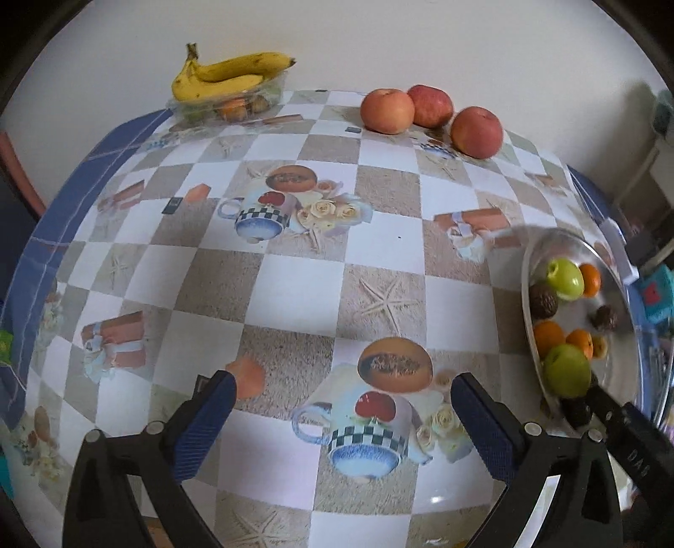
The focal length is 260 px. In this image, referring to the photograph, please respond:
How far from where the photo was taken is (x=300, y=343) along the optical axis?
6.83 inches

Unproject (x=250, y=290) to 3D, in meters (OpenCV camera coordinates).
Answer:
(-0.069, -0.005, 0.189)

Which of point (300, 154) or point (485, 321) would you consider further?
point (300, 154)

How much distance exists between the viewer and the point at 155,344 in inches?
6.42

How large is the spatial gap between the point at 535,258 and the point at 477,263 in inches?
2.57

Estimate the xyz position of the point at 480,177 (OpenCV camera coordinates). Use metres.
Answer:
(0.169, -0.145, 0.259)

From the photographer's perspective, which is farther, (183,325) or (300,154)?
(300,154)

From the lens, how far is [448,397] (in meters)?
0.161

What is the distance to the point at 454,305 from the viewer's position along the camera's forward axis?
0.631 feet

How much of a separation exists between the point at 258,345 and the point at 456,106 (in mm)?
498

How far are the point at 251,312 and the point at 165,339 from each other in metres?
0.076

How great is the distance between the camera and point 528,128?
13.01 inches

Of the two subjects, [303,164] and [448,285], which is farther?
[303,164]

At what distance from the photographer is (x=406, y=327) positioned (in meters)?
0.183

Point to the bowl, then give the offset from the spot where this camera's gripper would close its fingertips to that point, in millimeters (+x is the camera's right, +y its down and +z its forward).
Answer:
[527, 291], offset (145, -39, 34)

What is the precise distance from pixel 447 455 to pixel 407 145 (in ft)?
1.079

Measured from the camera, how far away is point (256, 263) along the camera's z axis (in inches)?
7.83

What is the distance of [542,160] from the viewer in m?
0.317
